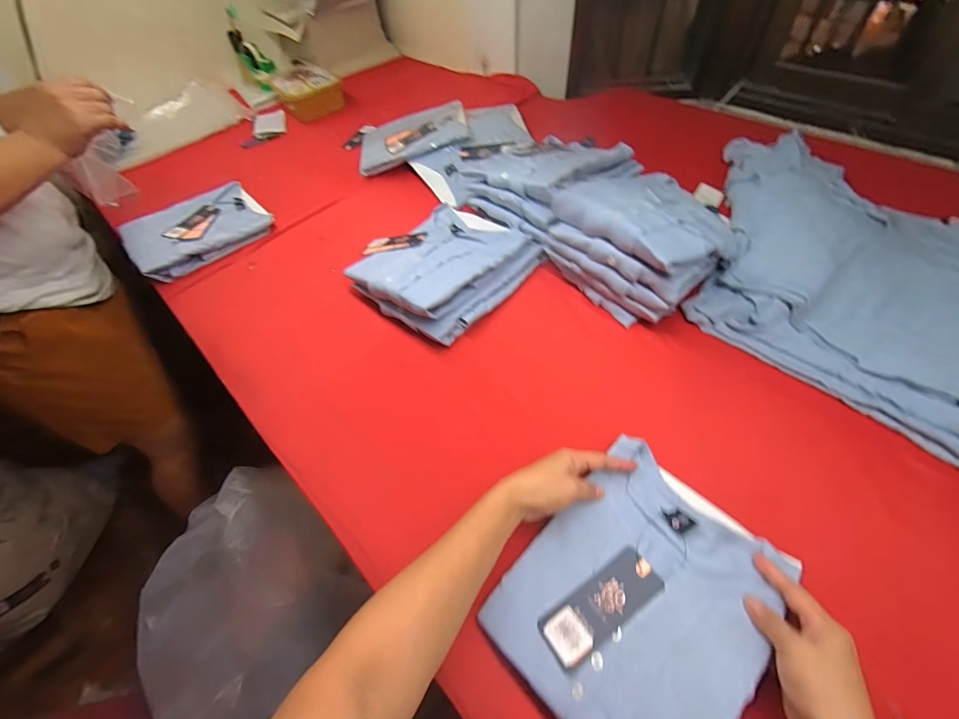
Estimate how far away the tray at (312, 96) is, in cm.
117.7
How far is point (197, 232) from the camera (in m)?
0.850
